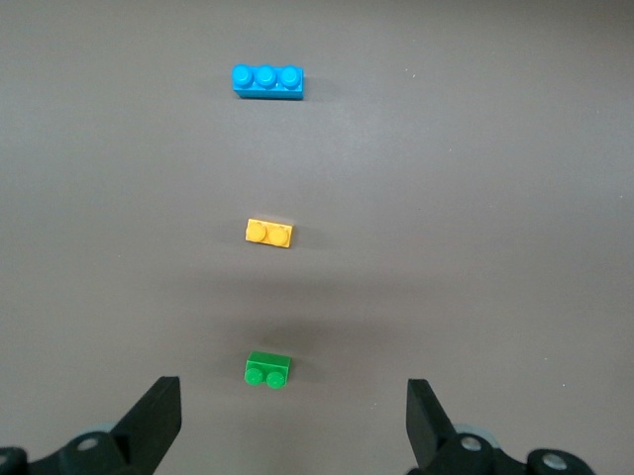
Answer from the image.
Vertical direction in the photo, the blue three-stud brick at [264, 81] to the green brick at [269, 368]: down.
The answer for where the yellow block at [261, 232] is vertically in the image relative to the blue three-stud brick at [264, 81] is down.
